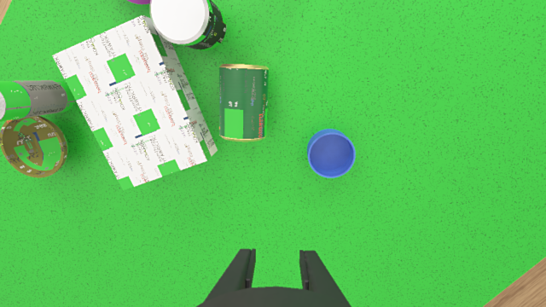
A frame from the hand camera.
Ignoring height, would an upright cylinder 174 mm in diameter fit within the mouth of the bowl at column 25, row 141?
nope
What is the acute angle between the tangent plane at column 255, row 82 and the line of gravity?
55°
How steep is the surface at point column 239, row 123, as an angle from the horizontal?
1°
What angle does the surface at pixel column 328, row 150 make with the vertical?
90°
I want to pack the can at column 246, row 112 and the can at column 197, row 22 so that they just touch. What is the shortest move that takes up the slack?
32 mm
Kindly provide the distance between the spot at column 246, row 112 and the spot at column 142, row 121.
159 mm
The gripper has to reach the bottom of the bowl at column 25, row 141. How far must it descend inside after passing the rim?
35 mm
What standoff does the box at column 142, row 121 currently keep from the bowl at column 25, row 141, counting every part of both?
76 mm
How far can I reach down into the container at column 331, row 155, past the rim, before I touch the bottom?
31 mm
